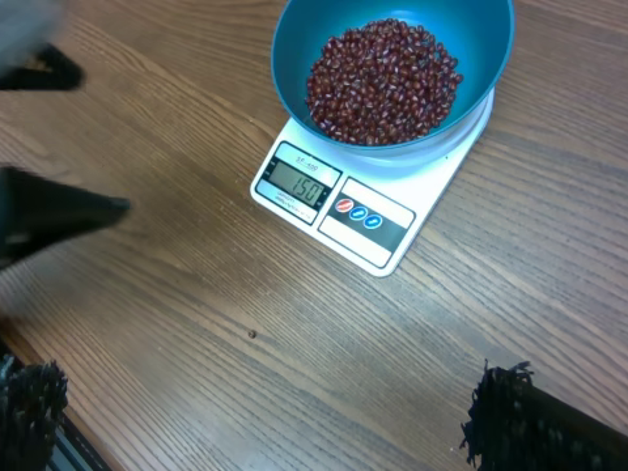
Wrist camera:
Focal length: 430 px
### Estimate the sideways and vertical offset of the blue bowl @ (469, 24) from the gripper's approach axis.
Right: 5.9 inches, then up: 3.3 inches.

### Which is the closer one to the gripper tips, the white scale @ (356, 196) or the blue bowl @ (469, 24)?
The white scale.

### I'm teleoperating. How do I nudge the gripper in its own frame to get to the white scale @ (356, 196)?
Right: 2.8 inches, then down: 2.1 inches, then forward: 10.9 inches.

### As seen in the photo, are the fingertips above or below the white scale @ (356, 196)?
Below.

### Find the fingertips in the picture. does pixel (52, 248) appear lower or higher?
Higher.

